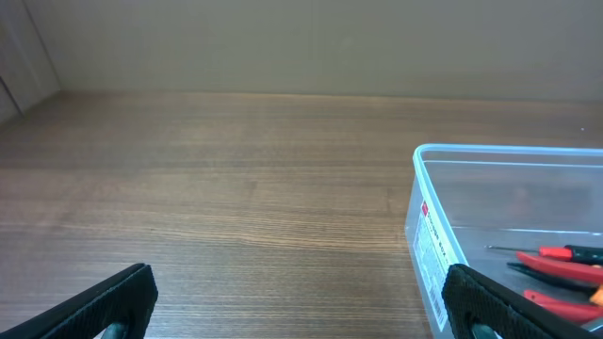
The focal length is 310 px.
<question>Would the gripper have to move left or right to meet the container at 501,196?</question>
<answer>Relative to my fingers, the container at 501,196 is on my right.</answer>
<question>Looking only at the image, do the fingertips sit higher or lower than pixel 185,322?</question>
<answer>The fingertips are higher in the image.</answer>
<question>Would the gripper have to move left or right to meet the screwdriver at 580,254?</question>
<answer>Relative to my fingers, the screwdriver at 580,254 is on my right.</answer>
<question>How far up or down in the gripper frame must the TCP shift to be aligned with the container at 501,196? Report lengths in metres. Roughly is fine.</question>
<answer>For the arm to point straight at the container at 501,196, its up/down shift in the gripper's frame is 0.08 m down.</answer>
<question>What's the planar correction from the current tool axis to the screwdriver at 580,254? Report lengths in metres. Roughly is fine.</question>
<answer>To line the gripper up with the screwdriver at 580,254 in its own frame, it should move 0.26 m right and 0.12 m down.</answer>
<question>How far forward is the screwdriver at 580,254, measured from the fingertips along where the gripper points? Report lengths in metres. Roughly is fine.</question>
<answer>Measured along the approach axis, the fingertips are short of the screwdriver at 580,254 by 0.15 m.</answer>
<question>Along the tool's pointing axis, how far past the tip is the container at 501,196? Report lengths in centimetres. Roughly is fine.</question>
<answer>For the fingertips to be even with the container at 501,196, the arm must advance 19 cm.</answer>
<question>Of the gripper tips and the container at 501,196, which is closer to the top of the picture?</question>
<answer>The container at 501,196 is nearer the top of the picture than the gripper tips.</answer>
